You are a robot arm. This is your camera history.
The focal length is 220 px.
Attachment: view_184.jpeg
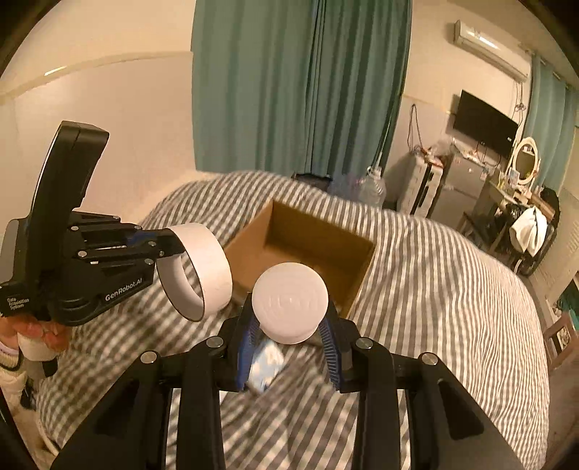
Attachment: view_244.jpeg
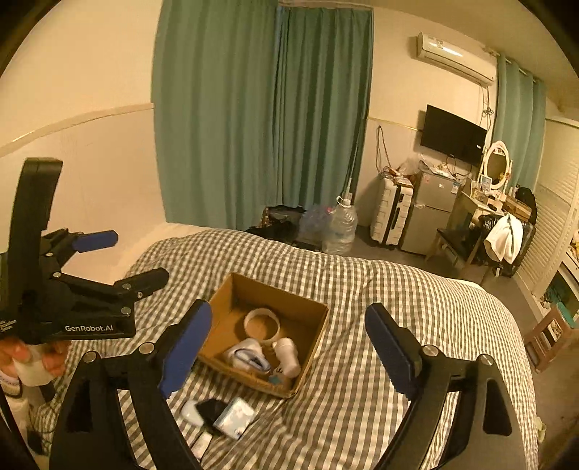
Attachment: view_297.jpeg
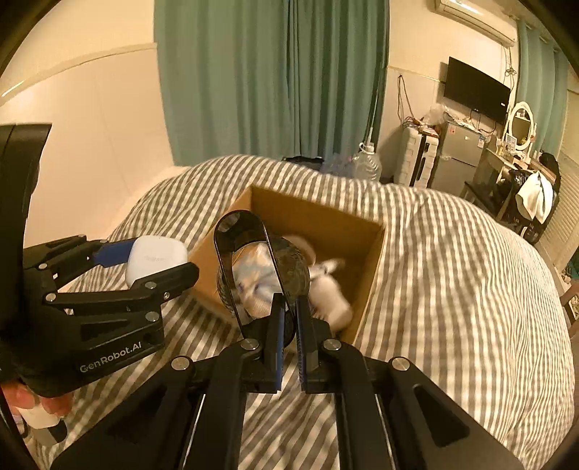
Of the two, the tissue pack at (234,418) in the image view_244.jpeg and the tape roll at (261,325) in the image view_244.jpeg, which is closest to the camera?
tissue pack

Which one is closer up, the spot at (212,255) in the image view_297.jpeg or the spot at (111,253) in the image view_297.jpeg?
spot at (111,253) in the image view_297.jpeg

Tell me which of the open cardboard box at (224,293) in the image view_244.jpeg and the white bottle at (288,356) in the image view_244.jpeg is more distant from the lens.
open cardboard box

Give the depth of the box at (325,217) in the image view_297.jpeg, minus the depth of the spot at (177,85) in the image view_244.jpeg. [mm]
-451

